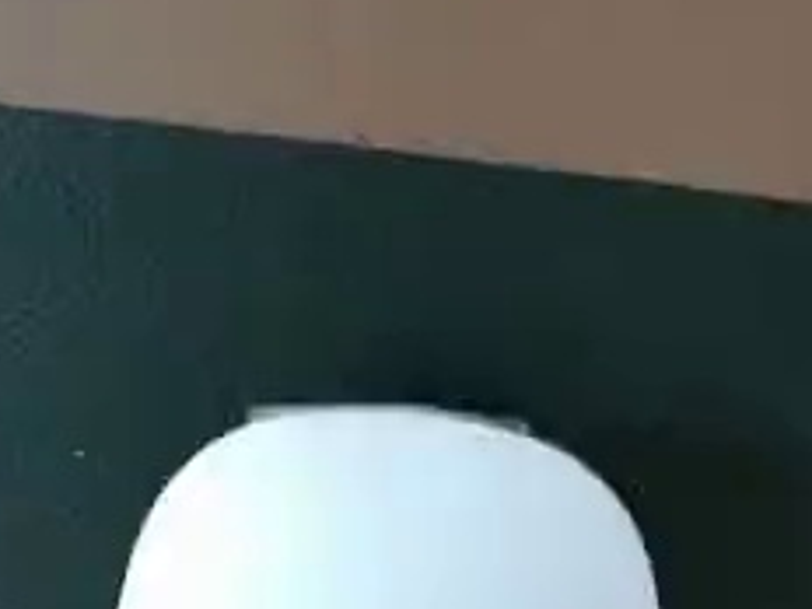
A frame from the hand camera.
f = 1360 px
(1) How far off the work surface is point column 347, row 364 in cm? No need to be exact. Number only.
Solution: 0
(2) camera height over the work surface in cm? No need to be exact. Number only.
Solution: 16
